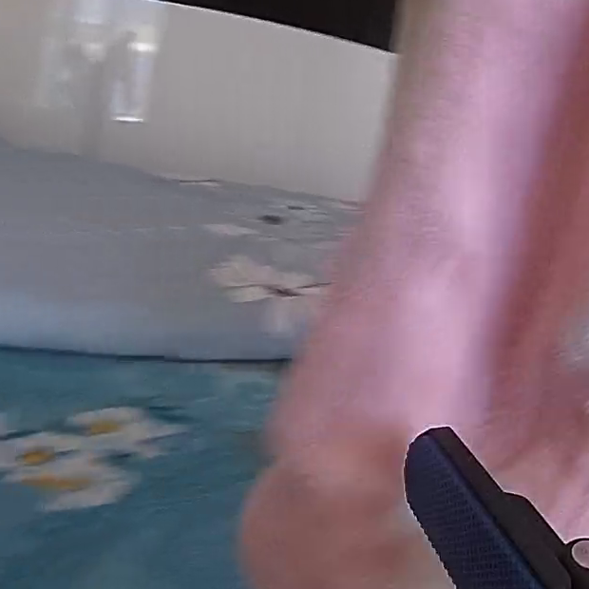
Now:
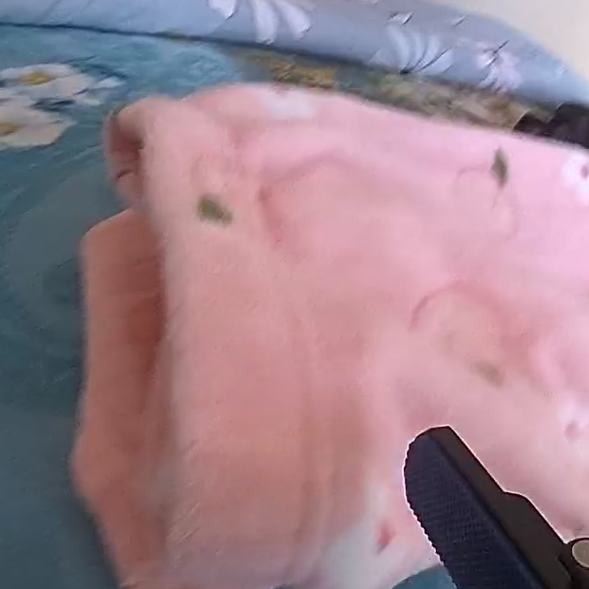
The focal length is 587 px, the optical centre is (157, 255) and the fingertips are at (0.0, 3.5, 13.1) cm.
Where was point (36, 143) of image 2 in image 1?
[99, 503]
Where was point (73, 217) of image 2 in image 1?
[124, 580]
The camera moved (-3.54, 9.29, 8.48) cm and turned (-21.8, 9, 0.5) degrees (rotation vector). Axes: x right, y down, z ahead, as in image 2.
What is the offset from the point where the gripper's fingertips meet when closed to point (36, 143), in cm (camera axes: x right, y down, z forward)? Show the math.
In image 1: (99, 503)
Lens distortion: too large to triangulate
Depth by eye: about 35.7 cm
Right of the camera: about -7.6 cm
Down from the camera: about -7.0 cm
Offset = (right, down, depth) - fingertips = (-7.6, -7.0, 35.7) - (0.0, 3.5, 13.1) = (-7.6, -10.5, 22.6) cm
Would the fingertips close on that exact spot? no
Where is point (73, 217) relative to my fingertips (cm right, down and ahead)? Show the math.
In image 1: (124, 580)
Lens distortion: too large to triangulate
Depth by eye: about 30.4 cm
Right of the camera = (x - centre x) * depth / focal length = (73 - 157) * 30.4 / 587 = -4.4 cm
Down from the camera = (y - centre y) * depth / focal length = (217 - 255) * 30.4 / 587 = -2.0 cm
Offset = (right, down, depth) - fingertips = (-4.4, -2.0, 30.4) - (0.0, 3.5, 13.1) = (-4.4, -5.5, 17.3) cm
Would the fingertips close on that exact spot? no
